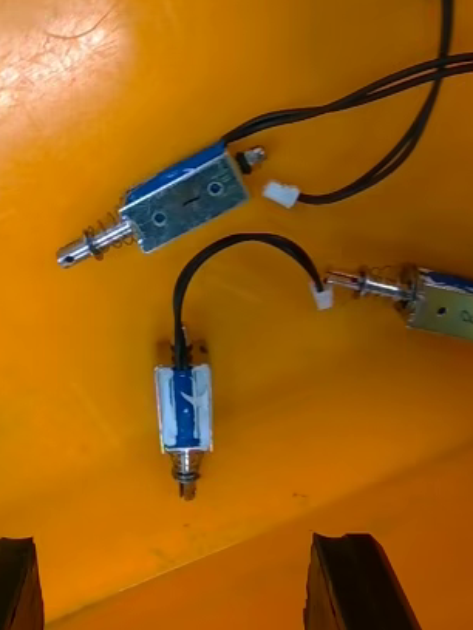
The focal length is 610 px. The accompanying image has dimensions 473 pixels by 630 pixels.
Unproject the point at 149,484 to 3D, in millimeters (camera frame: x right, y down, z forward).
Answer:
(-29, 55, 201)

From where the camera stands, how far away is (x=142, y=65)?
0.143 m

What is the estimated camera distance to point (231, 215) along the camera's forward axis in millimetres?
163

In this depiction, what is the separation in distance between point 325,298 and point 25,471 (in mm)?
109

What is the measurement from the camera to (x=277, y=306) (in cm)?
17.8

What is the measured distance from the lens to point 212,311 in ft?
0.576

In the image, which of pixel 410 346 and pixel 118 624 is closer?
pixel 410 346

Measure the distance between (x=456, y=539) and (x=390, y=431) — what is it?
0.116 feet

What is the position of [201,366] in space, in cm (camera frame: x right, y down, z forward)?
(-1.0, 1.4, 16.9)

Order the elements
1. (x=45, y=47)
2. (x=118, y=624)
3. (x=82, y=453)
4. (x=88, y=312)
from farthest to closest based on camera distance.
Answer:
1. (x=118, y=624)
2. (x=82, y=453)
3. (x=88, y=312)
4. (x=45, y=47)

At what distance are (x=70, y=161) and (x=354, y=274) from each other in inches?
3.25

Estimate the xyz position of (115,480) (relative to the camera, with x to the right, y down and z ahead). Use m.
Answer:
(-0.040, 0.054, 0.199)

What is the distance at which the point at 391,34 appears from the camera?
148 millimetres

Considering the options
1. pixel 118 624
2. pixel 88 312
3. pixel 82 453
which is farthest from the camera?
pixel 118 624

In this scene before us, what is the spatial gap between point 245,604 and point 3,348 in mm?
111

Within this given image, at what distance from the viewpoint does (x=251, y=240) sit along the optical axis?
159mm

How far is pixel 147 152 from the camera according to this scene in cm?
15.3

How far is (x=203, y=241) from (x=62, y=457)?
0.277 ft

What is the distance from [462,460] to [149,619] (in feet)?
0.383

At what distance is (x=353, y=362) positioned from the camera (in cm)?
19.0

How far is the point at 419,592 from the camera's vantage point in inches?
7.08

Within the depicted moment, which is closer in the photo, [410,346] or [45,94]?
[45,94]

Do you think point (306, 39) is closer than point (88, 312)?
Yes
